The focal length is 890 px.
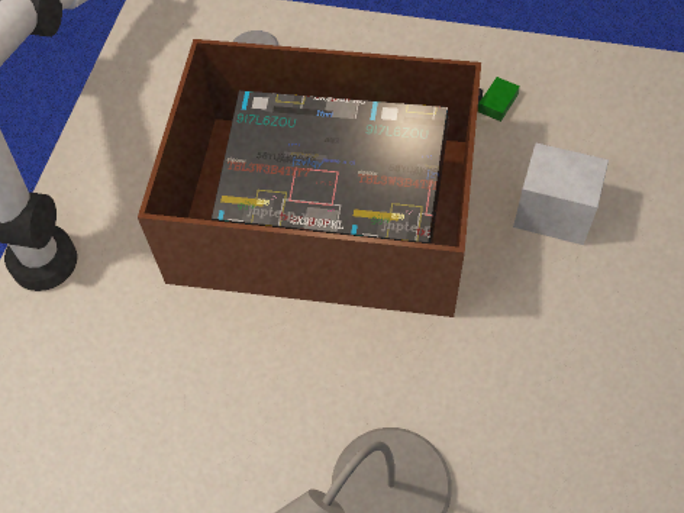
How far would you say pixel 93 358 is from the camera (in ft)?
3.867

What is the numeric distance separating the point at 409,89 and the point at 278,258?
1.057ft

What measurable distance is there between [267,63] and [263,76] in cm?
3.0

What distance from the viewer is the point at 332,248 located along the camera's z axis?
3.549 feet

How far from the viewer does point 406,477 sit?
3.499 ft

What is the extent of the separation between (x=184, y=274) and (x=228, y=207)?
0.119 m

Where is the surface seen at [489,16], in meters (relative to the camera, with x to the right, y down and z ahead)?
(0.457, -0.746, 2.761)

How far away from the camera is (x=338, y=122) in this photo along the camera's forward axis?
1.168 meters

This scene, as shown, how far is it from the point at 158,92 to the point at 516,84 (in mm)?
563

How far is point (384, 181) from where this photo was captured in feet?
3.718

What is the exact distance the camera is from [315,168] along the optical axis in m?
1.152

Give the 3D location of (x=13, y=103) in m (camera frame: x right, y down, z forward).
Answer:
(-0.988, -0.460, 2.650)

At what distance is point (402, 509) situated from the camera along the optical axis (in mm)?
1048

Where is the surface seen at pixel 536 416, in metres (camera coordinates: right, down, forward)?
(0.244, 0.200, 1.118)

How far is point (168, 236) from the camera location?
3.663ft

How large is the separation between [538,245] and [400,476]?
38.7cm

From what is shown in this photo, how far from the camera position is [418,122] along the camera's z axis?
1152mm
